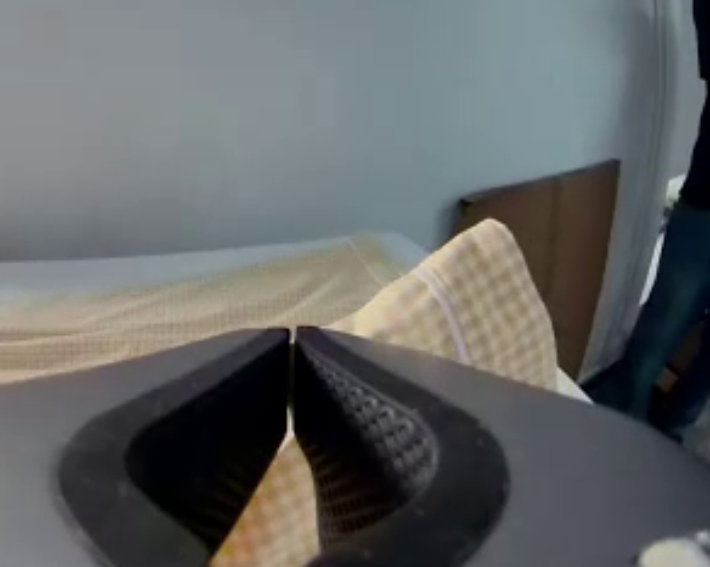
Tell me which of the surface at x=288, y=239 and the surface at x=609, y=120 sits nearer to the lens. surface at x=288, y=239
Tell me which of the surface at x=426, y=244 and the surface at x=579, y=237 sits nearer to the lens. surface at x=426, y=244
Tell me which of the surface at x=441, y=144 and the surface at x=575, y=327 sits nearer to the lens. surface at x=441, y=144
